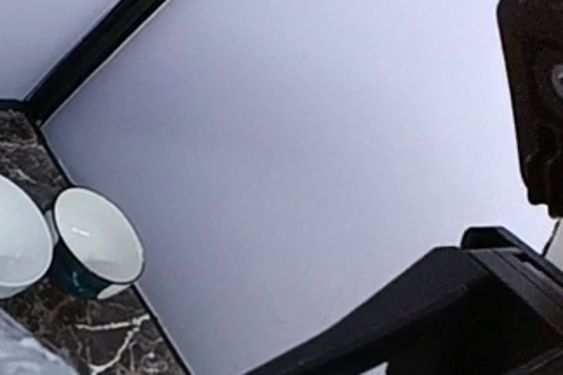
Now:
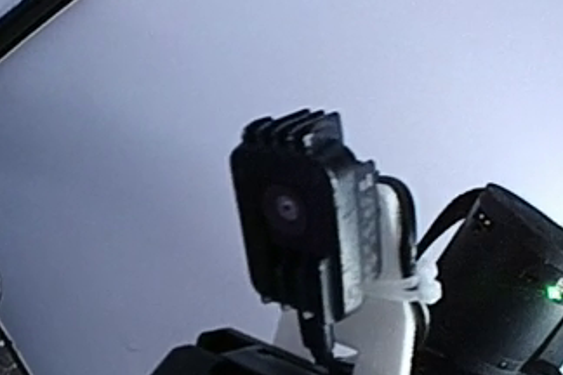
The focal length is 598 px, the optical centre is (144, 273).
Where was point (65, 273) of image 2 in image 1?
[210, 245]
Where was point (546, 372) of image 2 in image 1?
moved
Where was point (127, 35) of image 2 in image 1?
[256, 0]
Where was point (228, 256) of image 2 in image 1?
[376, 217]
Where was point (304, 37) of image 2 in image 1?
out of view
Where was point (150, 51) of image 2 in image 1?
[280, 13]
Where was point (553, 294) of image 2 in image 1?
out of view
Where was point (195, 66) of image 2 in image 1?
[327, 25]
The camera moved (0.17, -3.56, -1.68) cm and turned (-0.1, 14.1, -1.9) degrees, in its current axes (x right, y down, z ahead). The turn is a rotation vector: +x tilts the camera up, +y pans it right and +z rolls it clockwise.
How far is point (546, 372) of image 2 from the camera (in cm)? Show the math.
Same point in image 1: it moved, so can't triangulate
Depth ≈ 21.3 cm
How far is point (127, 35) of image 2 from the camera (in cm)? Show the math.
Same point in image 1: (256, 0)
Lens distortion: too large to triangulate
Depth ≈ 64.7 cm
